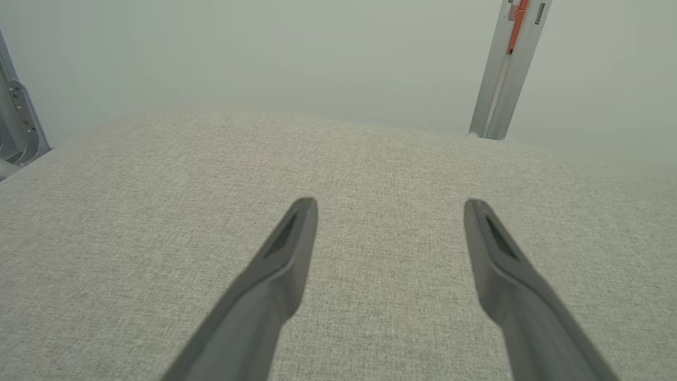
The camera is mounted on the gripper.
Comparing how far pixel (283, 136) and pixel (607, 224) are from the camera, the farther is pixel (283, 136).
The picture puts pixel (600, 248) at a depth of 25.8 cm.
Measured from the camera, the farther of pixel (78, 153) and pixel (316, 108) is pixel (316, 108).
distance from pixel (92, 337) to pixel (607, 224) is roughly 36.8 cm
Measured in 3D, the distance from pixel (316, 108) to pixel (600, 248) is 59.6 cm.
The actual distance between pixel (633, 272) and pixel (283, 136) is close to 33.4 cm.
Seen from the camera, pixel (92, 337) lies at a depth of 20.2 cm.
The depth of pixel (633, 272) is 23.8 cm.
